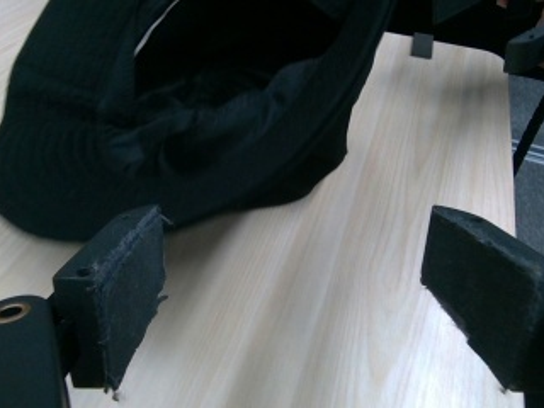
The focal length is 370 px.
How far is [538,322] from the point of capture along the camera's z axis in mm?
67

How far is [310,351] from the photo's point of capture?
19.6cm

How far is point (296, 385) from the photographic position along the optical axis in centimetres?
18.5

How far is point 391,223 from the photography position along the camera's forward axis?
0.249 metres

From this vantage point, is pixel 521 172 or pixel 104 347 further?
pixel 521 172

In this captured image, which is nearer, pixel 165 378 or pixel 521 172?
pixel 165 378

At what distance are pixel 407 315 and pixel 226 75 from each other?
235mm

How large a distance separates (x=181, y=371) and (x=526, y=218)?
1235mm

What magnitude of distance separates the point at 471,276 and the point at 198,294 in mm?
161

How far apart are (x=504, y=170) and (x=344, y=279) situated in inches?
6.38

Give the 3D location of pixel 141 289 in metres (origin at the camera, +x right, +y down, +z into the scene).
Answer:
(-0.029, 0.019, 0.081)

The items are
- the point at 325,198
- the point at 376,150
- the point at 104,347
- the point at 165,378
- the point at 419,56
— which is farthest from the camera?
the point at 419,56

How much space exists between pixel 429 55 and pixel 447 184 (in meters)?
0.178

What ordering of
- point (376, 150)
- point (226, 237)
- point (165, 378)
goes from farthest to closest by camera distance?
point (376, 150)
point (226, 237)
point (165, 378)

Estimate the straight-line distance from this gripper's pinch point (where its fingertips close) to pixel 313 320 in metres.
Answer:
0.110

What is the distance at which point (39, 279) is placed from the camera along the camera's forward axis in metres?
0.215

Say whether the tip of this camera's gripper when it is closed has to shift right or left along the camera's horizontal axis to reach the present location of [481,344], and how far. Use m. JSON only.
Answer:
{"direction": "right", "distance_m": 0.038}

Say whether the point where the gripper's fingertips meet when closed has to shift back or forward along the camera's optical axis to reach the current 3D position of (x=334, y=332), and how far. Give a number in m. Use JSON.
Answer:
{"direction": "forward", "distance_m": 0.088}

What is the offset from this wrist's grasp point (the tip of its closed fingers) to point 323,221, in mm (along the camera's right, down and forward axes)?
(28, 4, 134)

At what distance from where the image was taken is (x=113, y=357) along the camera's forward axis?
69 mm

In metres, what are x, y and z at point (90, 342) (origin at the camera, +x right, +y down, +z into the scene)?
(-0.033, 0.025, 0.067)

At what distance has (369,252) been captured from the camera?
23.4 cm

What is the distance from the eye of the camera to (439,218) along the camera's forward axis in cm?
9.2

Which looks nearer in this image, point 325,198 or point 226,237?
point 226,237

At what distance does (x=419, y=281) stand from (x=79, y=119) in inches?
10.19

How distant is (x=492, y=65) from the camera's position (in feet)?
1.229

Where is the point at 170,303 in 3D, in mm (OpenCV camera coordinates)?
(-58, 57, 209)
